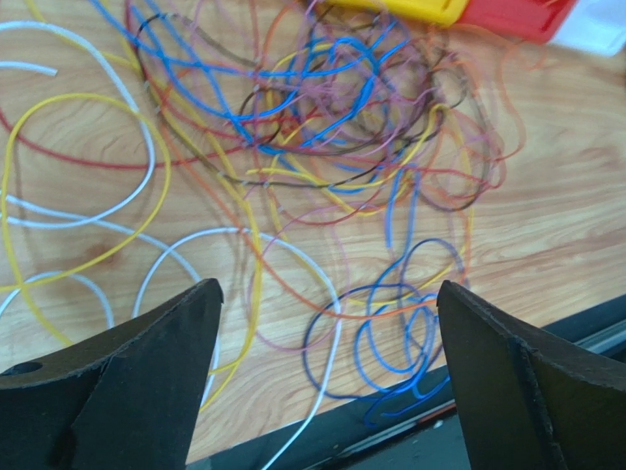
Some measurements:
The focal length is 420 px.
From the camera, how far is the point at (87, 360)?
Answer:
About 0.079 m
nearer the camera? the point at (141, 388) or the point at (306, 178)
Answer:
The point at (141, 388)
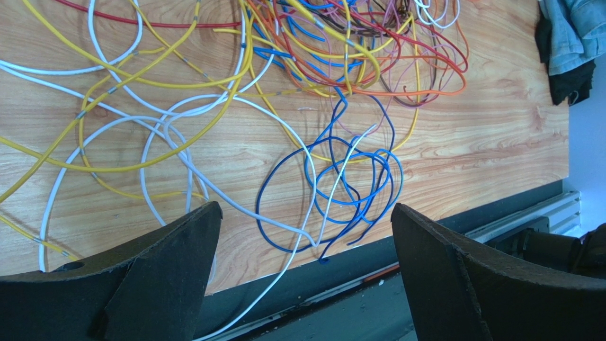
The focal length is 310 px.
From the camera, how far is the point at (266, 67)?
Answer:
About 0.206 m
nearer the camera? the point at (212, 232) or the point at (390, 85)
Answer:
The point at (212, 232)
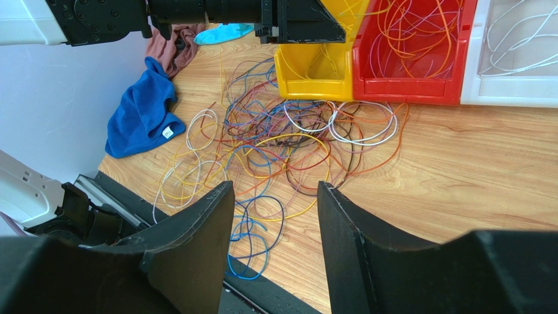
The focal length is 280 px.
From the camera, how far is the point at (241, 289)?
Answer:
About 0.376 m
nearer the camera? the point at (230, 51) or the point at (304, 112)
Answer:
The point at (304, 112)
